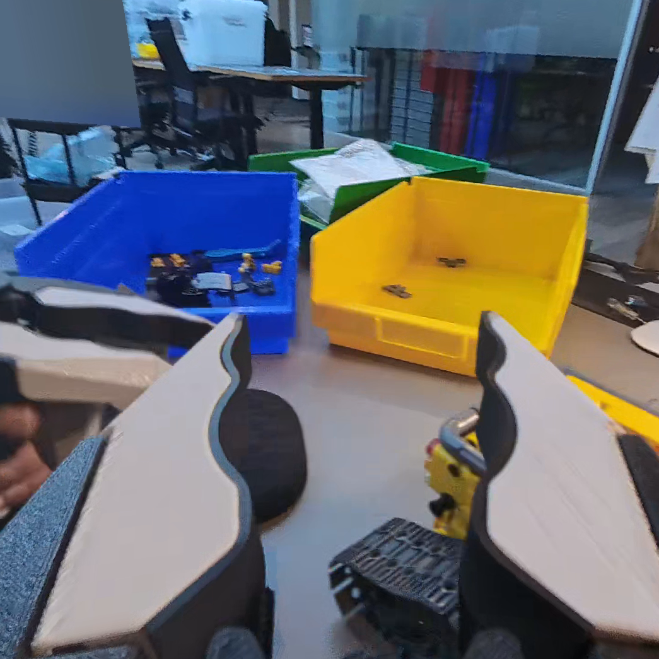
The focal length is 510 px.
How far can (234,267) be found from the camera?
0.647 metres

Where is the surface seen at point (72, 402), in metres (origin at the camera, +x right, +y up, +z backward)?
(-0.098, -0.029, -0.203)

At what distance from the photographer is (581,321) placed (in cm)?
52.5

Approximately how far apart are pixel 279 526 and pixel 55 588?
0.243m

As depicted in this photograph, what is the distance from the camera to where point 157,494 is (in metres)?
0.079

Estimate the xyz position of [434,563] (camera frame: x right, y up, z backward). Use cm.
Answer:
(4.2, -9.4, -19.5)

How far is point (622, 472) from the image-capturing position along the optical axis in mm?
78

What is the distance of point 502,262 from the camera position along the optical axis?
2.092 ft

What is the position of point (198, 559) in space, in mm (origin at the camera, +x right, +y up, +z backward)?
(-18, -31, -69)

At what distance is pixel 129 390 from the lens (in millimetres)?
194

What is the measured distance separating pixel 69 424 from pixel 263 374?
237 millimetres

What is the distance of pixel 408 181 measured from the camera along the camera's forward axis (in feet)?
2.163

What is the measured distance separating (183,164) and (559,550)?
4841mm

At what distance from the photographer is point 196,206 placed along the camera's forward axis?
26.18 inches

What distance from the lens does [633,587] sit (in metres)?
0.060

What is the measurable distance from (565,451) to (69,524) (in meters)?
0.079
